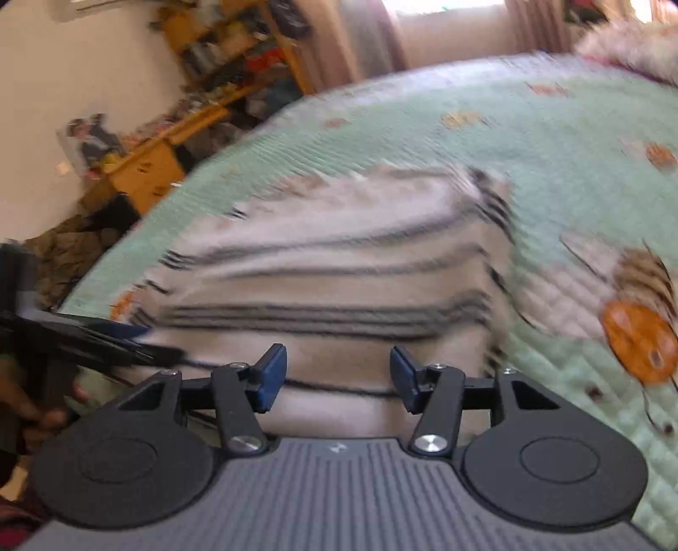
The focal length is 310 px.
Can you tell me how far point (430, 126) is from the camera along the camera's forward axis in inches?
20.73

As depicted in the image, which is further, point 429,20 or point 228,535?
point 429,20

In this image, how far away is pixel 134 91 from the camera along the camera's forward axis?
1617mm

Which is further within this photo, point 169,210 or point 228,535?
point 169,210

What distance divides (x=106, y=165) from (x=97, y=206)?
28.9 centimetres

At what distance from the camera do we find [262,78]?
1.951 metres

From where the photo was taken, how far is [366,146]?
54.7 centimetres

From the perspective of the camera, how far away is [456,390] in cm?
7.8

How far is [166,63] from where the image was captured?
1820 millimetres

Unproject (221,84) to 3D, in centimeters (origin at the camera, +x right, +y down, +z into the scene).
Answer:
(-89.2, -147.6, 199.7)

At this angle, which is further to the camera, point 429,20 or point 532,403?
point 429,20

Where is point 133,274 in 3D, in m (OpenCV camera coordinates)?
(-0.387, -0.002, 0.508)

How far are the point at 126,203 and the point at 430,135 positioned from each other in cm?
131.2

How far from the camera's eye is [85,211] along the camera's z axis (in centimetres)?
138.3

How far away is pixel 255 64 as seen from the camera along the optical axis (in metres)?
1.882

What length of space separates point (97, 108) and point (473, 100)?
215.8cm

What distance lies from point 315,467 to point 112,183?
1635mm

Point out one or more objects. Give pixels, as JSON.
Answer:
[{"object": "sweater", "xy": [331, 271]}]
